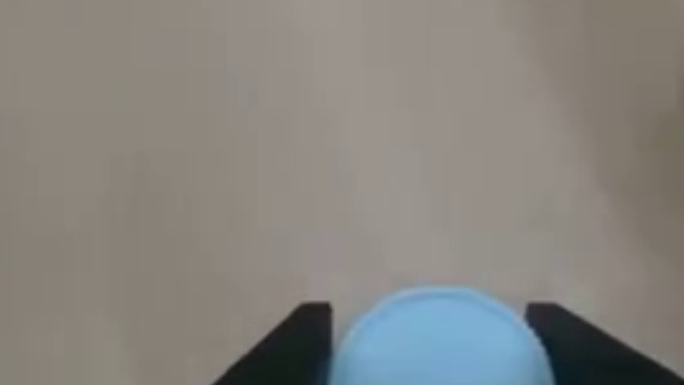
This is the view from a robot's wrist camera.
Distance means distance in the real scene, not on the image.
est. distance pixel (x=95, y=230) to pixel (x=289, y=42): 7.9 cm
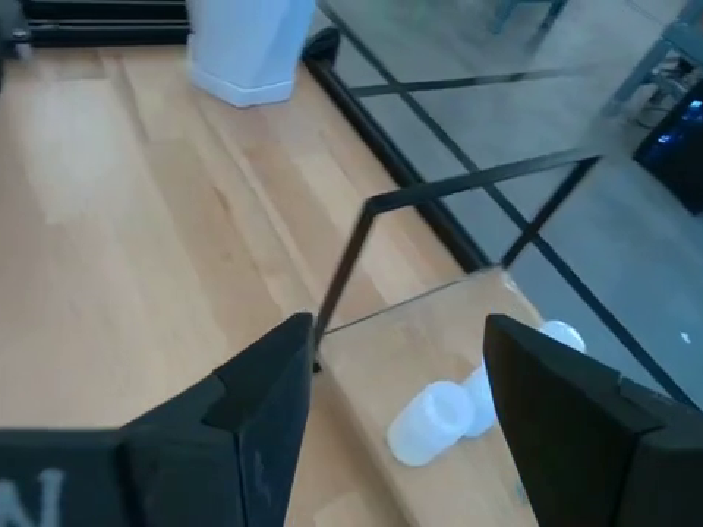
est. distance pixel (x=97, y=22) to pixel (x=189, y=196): 27.4 cm
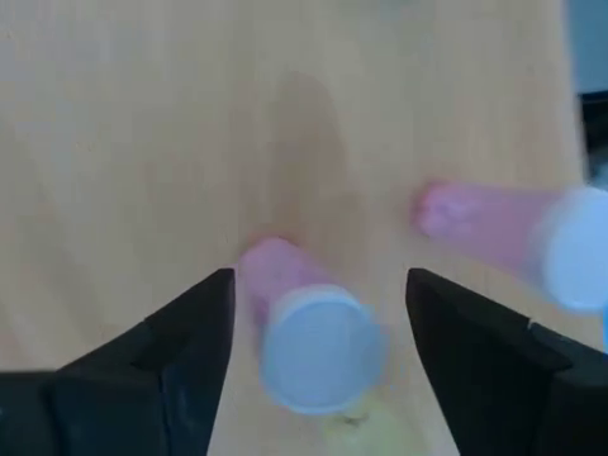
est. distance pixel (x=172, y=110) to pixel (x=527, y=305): 14.8 cm
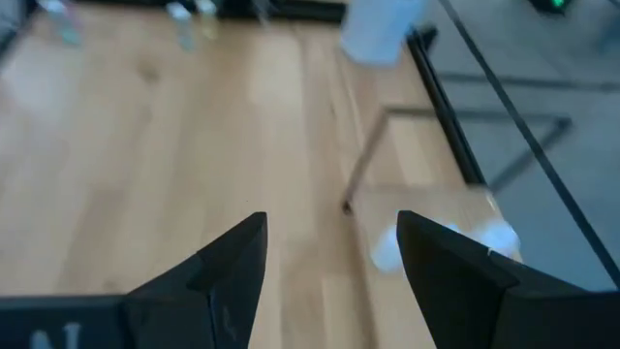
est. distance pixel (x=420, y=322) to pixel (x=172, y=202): 31.9 cm
